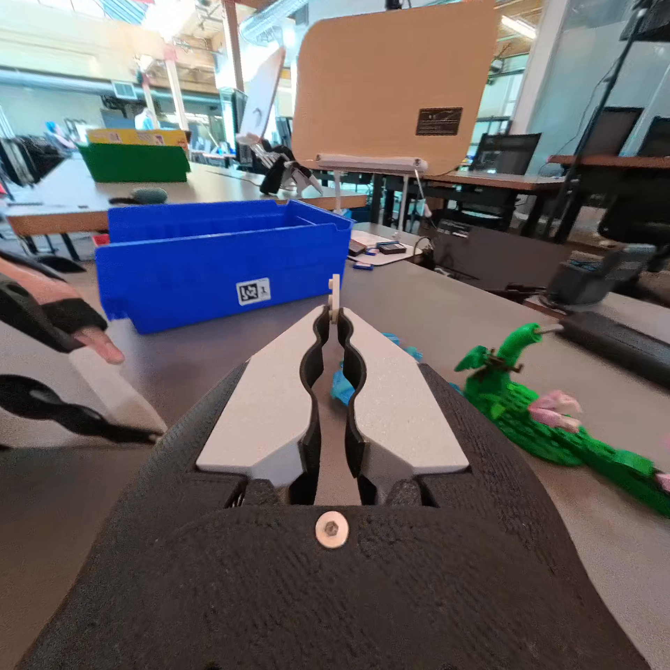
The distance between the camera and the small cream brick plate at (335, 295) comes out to 14.0 cm.
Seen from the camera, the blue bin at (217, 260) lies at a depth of 30.3 cm.
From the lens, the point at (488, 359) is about 22.4 cm away.
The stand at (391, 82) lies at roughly 48.6 cm from the camera.
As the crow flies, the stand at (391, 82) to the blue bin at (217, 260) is 45.8 cm.
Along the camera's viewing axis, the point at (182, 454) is 6.7 cm out.
